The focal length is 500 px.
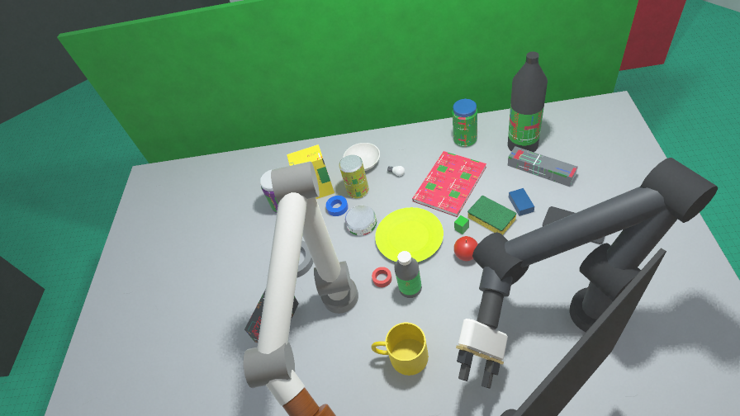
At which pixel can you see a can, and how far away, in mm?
(361, 220), 1349 mm

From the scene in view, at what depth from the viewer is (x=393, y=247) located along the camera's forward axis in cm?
131.5

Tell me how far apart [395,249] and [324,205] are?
10.69 inches

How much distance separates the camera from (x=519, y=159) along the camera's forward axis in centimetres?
138.9

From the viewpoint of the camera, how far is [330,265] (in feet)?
3.619

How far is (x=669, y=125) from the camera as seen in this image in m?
2.502

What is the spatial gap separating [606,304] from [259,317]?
0.762 meters

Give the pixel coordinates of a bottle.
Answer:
(408, 275)

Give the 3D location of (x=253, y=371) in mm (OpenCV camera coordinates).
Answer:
(-204, 289, 874)

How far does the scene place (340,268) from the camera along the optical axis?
114.8cm

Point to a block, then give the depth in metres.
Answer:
(521, 201), 1.316 metres

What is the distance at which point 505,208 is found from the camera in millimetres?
1306

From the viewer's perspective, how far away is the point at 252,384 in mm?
883

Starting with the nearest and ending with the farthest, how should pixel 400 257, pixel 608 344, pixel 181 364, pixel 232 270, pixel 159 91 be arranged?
1. pixel 608 344
2. pixel 400 257
3. pixel 181 364
4. pixel 232 270
5. pixel 159 91

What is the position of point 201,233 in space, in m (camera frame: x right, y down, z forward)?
(-0.494, 0.074, 1.460)

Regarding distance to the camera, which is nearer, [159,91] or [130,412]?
[130,412]

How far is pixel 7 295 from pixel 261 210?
158.7 cm

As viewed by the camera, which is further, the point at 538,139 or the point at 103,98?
the point at 103,98

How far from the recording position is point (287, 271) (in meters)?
0.905

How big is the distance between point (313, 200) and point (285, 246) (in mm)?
114
